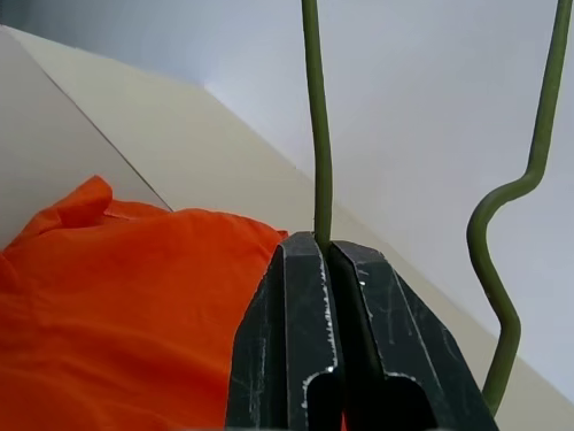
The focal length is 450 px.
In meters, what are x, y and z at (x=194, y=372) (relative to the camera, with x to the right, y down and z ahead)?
(-0.047, 0.080, 0.230)

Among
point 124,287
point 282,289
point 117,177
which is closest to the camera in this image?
point 282,289

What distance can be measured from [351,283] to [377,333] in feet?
0.037

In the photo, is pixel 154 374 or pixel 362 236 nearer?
pixel 154 374

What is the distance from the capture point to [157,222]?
0.311m

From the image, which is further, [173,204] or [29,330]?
[173,204]

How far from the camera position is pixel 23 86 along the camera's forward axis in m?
0.463

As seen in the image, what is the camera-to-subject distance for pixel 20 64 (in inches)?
19.70

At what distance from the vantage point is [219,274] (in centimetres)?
32.4

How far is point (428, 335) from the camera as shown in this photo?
0.064 m

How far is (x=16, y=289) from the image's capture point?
22.5cm

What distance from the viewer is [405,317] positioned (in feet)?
0.215

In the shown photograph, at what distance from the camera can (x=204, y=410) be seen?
0.726ft

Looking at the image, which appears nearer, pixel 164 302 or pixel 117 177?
pixel 164 302

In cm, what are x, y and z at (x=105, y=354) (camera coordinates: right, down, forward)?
(-8.9, 6.8, 22.0)

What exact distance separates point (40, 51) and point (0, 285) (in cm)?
44.6

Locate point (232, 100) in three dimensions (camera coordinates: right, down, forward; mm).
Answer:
(-107, -226, 897)

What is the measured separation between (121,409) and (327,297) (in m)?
0.171

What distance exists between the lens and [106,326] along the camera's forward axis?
23.2cm

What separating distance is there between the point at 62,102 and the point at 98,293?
1.019 feet

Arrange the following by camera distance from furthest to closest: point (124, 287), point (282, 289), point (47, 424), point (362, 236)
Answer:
point (362, 236), point (124, 287), point (47, 424), point (282, 289)

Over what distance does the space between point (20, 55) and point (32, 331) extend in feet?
1.406
